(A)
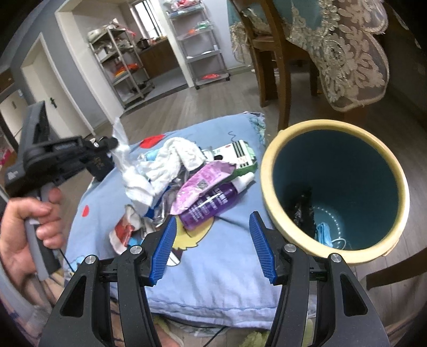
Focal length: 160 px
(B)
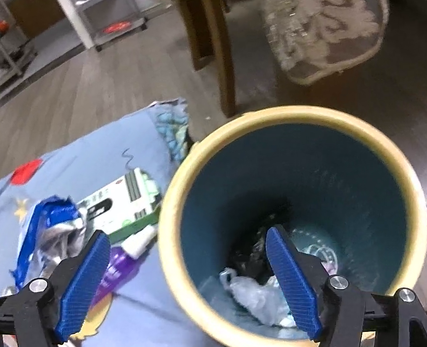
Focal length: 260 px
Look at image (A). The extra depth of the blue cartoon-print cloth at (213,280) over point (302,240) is 2.6 cm.
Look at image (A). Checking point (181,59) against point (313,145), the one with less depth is point (313,145).
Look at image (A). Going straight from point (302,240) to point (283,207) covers 20.8 cm.
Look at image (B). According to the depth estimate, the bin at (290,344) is 15.6 cm from the camera.
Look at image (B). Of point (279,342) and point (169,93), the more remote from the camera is point (169,93).
